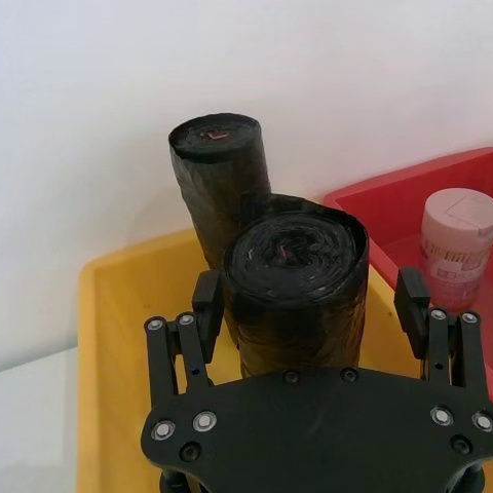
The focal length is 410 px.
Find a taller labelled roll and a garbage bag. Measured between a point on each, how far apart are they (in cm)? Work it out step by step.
Taller labelled roll: pixel (218, 151), depth ≈ 19.1 cm
Garbage bag: pixel (295, 266), depth ≈ 14.4 cm
Gap across the image ≈ 6.4 cm
Depth gap = 19.1 − 14.4 = 4.7 cm
Distance = √(gap across the image² + depth gap²) = √(6.4² + 4.7²) = 7.9 cm
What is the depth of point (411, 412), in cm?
10.8
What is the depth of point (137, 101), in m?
0.232
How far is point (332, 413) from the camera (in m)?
0.109
